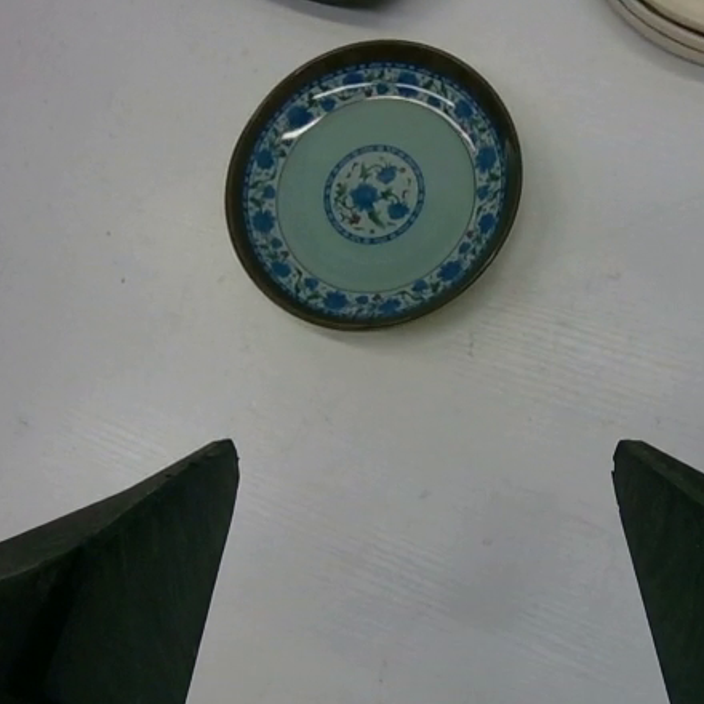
[request] Determine how far the end effector tips are from the plate near <375, 180>. (Unit: cm) Number only.
[reply] 21.8
